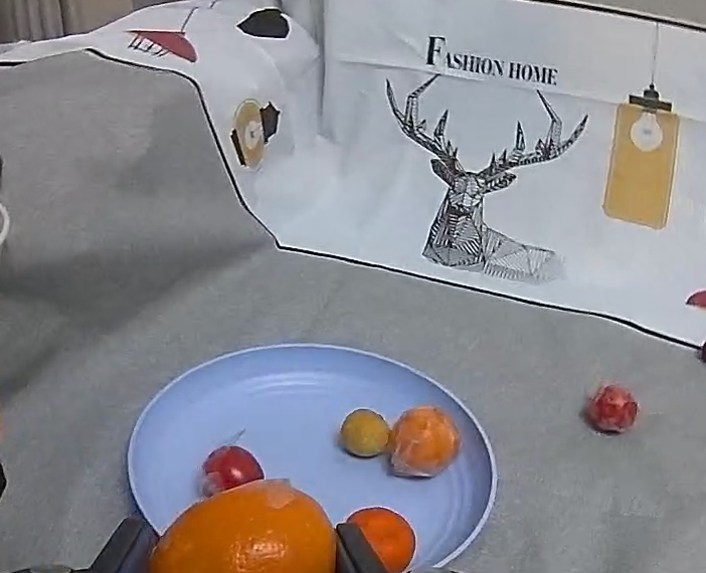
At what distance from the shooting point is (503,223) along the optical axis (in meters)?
0.663

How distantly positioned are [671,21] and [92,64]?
515mm

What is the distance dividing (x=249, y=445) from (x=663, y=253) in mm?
409

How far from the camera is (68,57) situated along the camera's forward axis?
0.558 m

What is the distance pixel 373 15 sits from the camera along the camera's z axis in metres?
0.704

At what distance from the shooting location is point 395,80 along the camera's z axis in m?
0.708

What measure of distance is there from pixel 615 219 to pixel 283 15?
15.38 inches

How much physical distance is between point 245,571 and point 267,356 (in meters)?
0.355

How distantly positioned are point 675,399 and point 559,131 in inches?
11.08

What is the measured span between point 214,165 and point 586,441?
35.1cm

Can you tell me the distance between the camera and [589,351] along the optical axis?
0.541 metres

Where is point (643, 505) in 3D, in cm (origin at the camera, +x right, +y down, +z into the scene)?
(17.3, 12.2, 40.5)

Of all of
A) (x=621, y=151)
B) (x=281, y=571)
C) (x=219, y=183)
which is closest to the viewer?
(x=281, y=571)

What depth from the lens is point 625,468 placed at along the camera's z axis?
1.428 ft

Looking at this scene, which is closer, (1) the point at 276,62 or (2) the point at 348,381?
(2) the point at 348,381

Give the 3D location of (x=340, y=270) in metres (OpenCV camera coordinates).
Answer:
(-0.010, -0.013, 0.618)

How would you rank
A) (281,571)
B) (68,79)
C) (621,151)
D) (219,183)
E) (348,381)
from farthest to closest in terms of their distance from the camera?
(621,151), (219,183), (68,79), (348,381), (281,571)

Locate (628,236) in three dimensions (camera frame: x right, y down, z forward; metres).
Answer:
(0.244, -0.047, 0.634)

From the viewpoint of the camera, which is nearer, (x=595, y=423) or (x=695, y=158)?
(x=595, y=423)

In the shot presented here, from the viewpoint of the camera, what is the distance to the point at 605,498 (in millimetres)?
411

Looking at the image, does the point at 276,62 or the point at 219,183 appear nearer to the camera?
the point at 219,183

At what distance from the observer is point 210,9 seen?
0.739 meters

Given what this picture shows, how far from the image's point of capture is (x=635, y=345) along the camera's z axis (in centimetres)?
55.0
